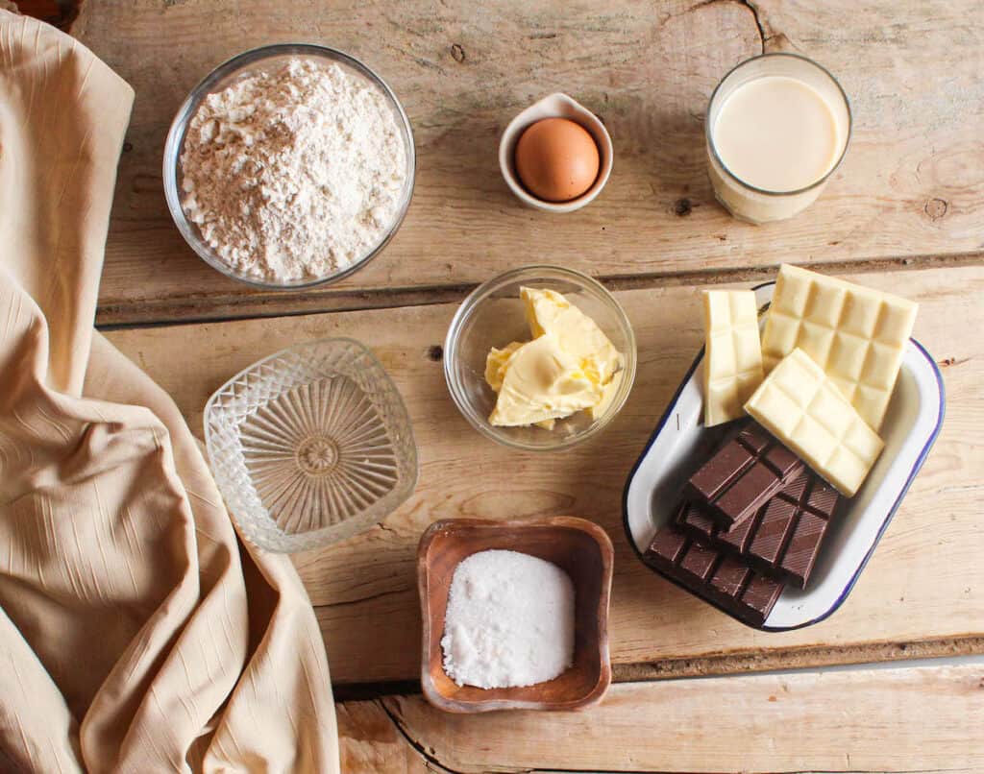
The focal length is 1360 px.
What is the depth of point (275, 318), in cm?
78.0
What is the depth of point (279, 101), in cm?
73.2
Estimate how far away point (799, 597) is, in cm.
71.4
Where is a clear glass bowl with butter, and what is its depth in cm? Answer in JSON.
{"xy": [508, 326], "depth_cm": 77.4}
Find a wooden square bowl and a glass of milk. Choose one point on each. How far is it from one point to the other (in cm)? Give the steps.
Wooden square bowl: pixel (535, 542), depth ≈ 74.4 cm
Glass of milk: pixel (775, 135), depth ≈ 75.3 cm
Difference in the image plane ≈ 26.1 cm
Depth difference = 75.3 - 74.4 = 0.9 cm
Straight-line distance = √(difference in the image plane² + depth difference²) = √(26.1² + 0.9²) = 26.1 cm
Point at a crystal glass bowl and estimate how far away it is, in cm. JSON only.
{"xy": [229, 79], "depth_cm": 77.2}
